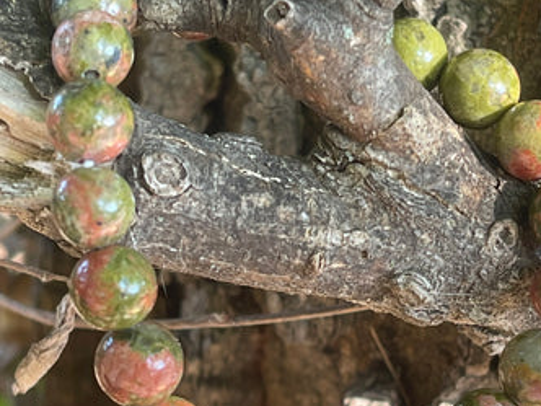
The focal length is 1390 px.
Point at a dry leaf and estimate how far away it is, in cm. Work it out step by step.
Position in the image: (46, 349)
Endpoints: (17, 393), (72, 302)
Size in pixels = √((72 - 17)² + (393 - 302)²) = 106 px
True size ≈ 1.2 cm
Distance from the camera = focal length · true size / size in pixels = 1390 · 1.2 / 106 = 15.7 cm
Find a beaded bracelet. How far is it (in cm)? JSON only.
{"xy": [158, 354], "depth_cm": 15.4}
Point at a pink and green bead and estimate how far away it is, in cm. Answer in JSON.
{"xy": [139, 364], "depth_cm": 15.3}
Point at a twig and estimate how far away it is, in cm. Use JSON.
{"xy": [395, 375], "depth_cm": 20.6}
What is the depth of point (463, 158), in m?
0.165
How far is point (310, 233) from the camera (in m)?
0.159
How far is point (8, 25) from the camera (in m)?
0.152
